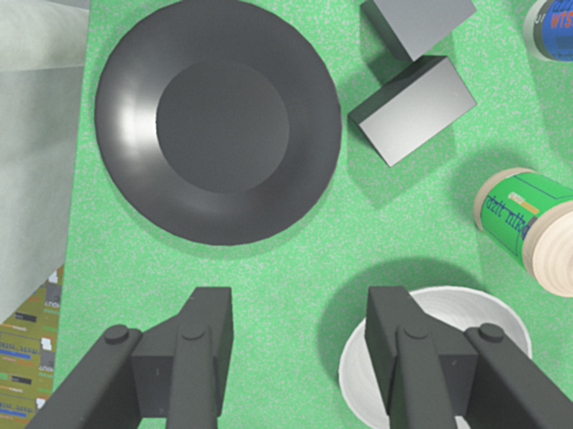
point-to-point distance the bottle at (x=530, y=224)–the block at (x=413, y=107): 12 cm.
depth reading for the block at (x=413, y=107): 30 cm.
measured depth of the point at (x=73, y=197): 38 cm.
